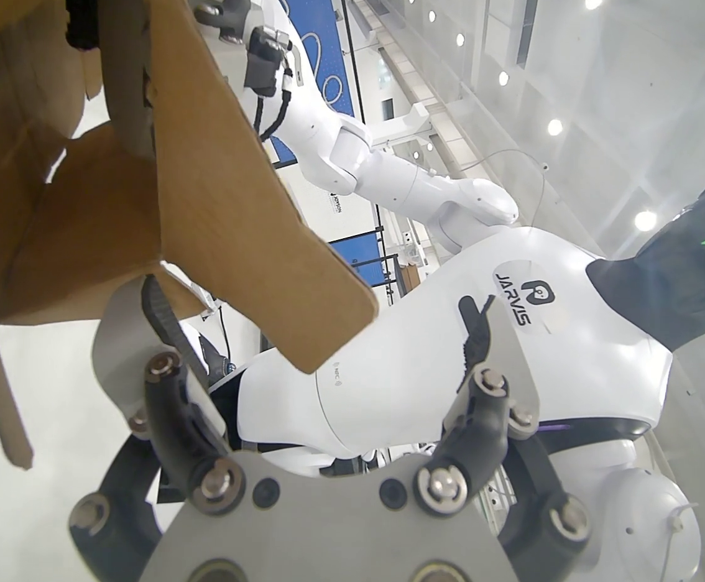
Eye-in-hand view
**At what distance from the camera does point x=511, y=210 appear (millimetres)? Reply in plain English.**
The distance between the lens and point x=511, y=210 is 512 millimetres.

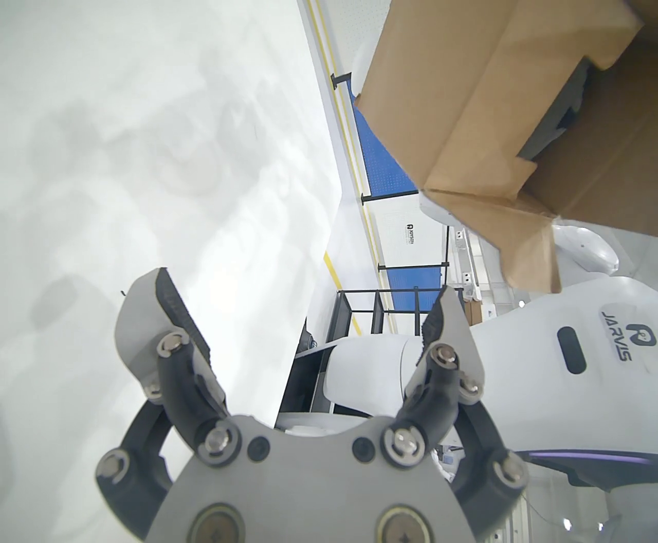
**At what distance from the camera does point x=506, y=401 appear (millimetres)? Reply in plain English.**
The distance between the lens and point x=506, y=401 is 353 millimetres.

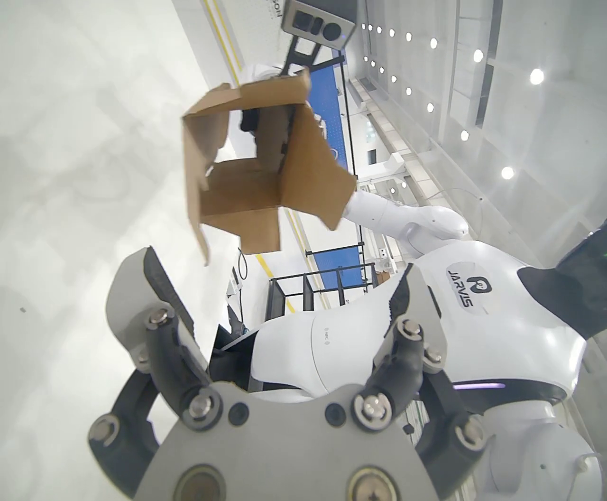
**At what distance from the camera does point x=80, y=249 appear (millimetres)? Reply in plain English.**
The distance between the lens and point x=80, y=249 is 226 millimetres.

